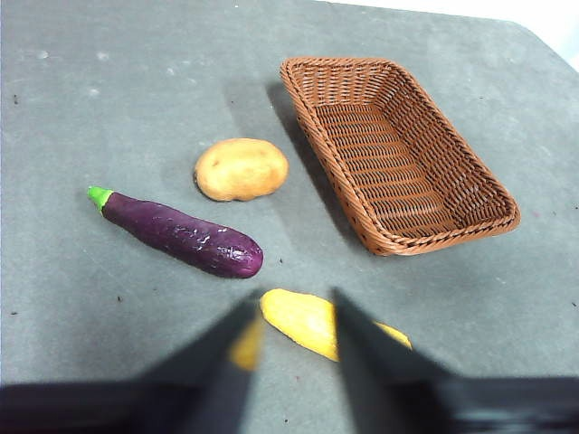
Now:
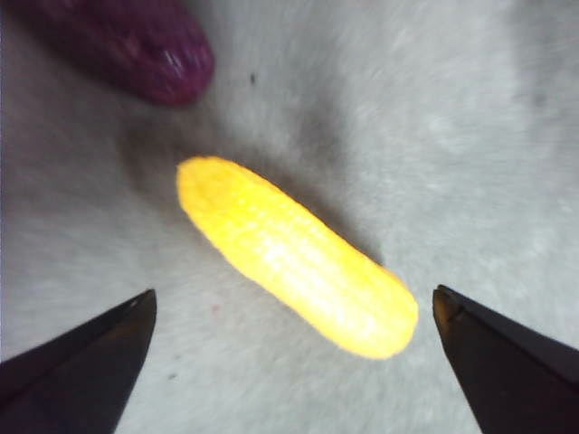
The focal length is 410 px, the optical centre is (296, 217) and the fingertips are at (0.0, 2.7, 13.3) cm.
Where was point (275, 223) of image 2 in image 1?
[308, 306]
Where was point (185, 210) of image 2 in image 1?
[267, 317]
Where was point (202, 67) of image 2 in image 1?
[259, 254]
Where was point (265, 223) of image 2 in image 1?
[303, 308]
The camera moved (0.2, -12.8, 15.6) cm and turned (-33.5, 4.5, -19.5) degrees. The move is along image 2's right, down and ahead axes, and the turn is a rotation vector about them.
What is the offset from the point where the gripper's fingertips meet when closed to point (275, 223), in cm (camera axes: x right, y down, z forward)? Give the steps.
Match in image 1: (308, 306)
Lens distortion: small
Corrected for the turn = (308, 306) rotated by (33.5, -4.5, 19.5) degrees = (286, 55)
Shift in y = 55 - 223 = -168 px
Pixels from centre = 55 - 217 = -162 px
Depth = (focal length × move down - pixels from centre × move ahead) / shift = (410 × (-12.8) - (-162) × 15.6) / (-168) = (-5248 - (-2527.2)) / (-168) = -2720.8 / (-168) = 16.2 cm
Right of the camera = (x - centre x) × depth / focal length = (275 - 296) × 16.2 / 410 = -0.8 cm
Down from the camera = (y - centre y) × depth / focal length = (223 - 217) × 16.2 / 410 = 0.2 cm
From the fingertips = (right, down, depth) - fingertips = (-0.8, 0.2, 16.2) - (0.0, 2.7, 13.3) = (-0.8, -2.5, 2.9) cm
If I closed now, would that point be between the fingertips? no
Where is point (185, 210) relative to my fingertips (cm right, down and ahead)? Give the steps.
Match in image 1: (267, 317)
Lens distortion: small
Corrected for the turn = (267, 317) rotated by (33.5, -4.5, 19.5) degrees = (242, 51)
Shift in y = 51 - 210 = -159 px
Pixels from centre = 51 - 217 = -166 px
Depth = (focal length × move down - pixels from centre × move ahead) / shift = (410 × (-12.8) - (-166) × 15.6) / (-159) = (-5248 - (-2589.6)) / (-159) = -2658.4 / (-159) = 16.7 cm
Right of the camera = (x - centre x) × depth / focal length = (185 - 296) × 16.7 / 410 = -4.5 cm
Down from the camera = (y - centre y) × depth / focal length = (210 - 217) × 16.7 / 410 = -0.3 cm
From the fingertips = (right, down, depth) - fingertips = (-4.5, -0.3, 16.7) - (0.0, 2.7, 13.3) = (-4.5, -3.0, 3.4) cm
If I closed now, would that point be between the fingertips? no
